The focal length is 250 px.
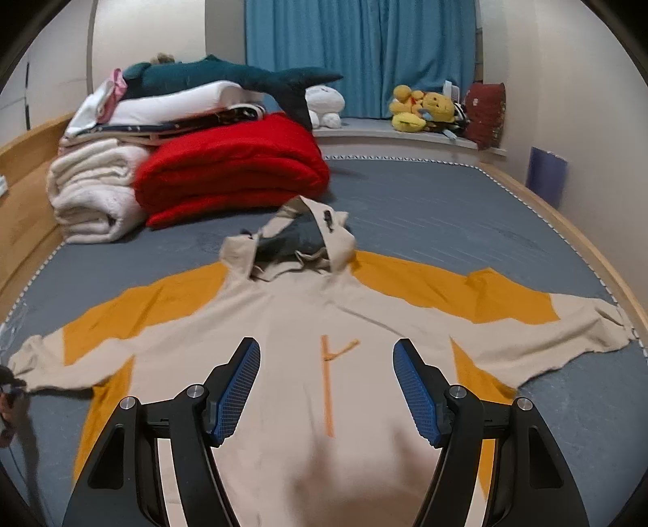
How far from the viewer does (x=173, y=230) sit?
0.637 metres

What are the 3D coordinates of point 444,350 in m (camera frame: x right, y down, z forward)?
(0.162, 0.102, 0.300)

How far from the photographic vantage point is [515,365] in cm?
25.0

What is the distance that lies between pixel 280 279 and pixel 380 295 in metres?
0.168

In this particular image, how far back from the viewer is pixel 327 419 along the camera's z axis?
24.5 centimetres

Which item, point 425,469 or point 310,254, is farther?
point 310,254

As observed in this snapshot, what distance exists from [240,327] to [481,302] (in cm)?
37.9

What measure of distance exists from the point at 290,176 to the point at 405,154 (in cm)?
70.4

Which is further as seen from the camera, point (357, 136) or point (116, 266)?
point (357, 136)

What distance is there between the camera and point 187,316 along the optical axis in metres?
0.355

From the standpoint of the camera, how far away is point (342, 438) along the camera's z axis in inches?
8.91

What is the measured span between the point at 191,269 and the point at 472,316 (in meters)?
0.548

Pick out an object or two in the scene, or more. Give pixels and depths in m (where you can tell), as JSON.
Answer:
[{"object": "grey mattress", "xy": [465, 211], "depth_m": 0.636}, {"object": "beige-and-orange hooded jacket", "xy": [307, 324], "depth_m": 0.351}, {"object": "folded white blanket", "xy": [93, 194]}, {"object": "folded red blanket", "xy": [230, 174], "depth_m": 0.563}, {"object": "teal plush shark", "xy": [239, 77], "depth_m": 0.564}, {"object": "blue curtain", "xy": [360, 53]}]

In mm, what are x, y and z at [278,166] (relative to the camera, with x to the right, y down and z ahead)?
(-110, -262, 555)

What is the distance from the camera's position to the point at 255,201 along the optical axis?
2.088ft

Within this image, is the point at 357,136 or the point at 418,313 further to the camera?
the point at 357,136

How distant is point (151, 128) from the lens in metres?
0.531

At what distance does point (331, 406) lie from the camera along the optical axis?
25.8cm
